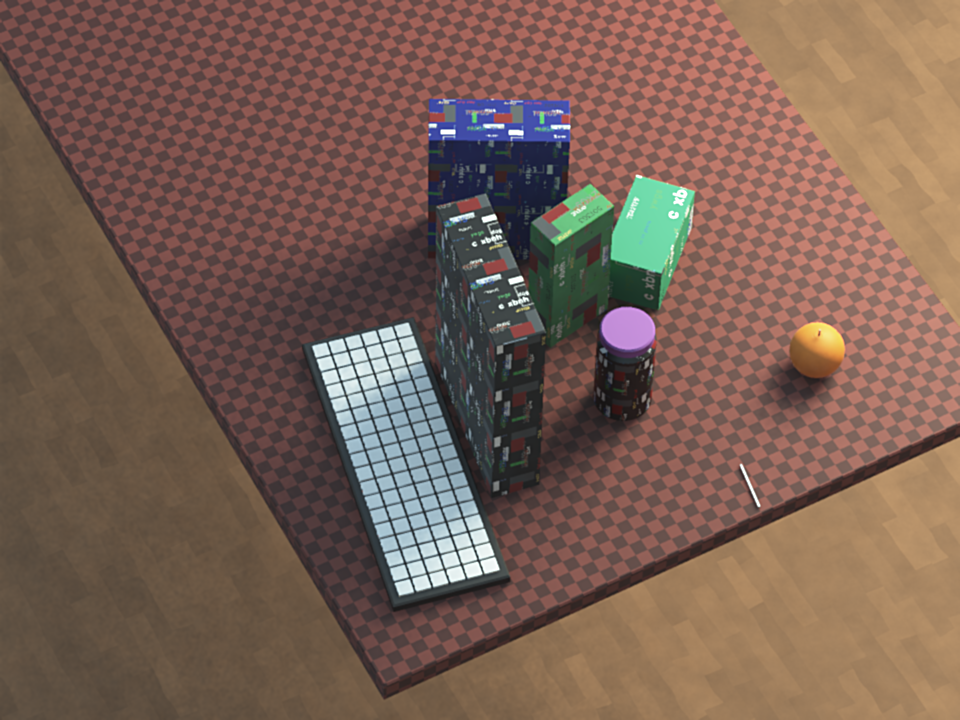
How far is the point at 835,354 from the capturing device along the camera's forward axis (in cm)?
411.5

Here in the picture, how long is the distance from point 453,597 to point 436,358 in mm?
305

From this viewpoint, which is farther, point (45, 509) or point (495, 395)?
point (45, 509)

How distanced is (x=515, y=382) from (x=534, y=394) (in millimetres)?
38

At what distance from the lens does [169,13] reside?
4449 mm

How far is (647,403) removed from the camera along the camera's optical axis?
4105mm

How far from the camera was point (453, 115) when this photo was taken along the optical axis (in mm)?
4087

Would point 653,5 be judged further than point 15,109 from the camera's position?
No

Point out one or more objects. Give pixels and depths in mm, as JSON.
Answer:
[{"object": "jar", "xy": [624, 364], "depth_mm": 4021}]

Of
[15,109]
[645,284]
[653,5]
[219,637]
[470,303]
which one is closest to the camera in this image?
[470,303]

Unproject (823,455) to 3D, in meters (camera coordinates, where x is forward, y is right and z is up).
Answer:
(4.092, 0.376, -0.104)

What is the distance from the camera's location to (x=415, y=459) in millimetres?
4062

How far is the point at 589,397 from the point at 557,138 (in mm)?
291

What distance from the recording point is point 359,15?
4450mm

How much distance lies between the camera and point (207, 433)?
5.03 meters

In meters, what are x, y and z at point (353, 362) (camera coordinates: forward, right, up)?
(4.139, -0.140, -0.003)

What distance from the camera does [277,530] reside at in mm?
4942

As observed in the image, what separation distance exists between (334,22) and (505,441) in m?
0.71
